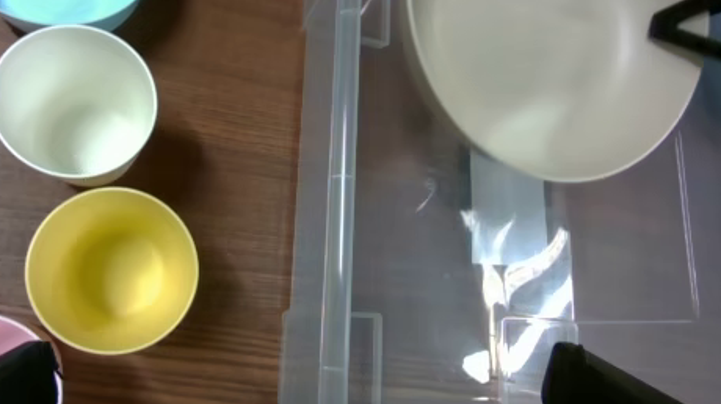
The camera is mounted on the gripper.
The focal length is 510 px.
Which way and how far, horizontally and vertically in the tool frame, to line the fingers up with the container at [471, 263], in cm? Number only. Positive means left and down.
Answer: (-12.6, 14.9)
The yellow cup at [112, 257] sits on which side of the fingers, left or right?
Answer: left
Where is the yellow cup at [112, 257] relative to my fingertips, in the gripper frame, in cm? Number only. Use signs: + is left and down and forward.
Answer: (11.7, 10.2, 18.8)
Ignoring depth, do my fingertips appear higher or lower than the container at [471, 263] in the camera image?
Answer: lower
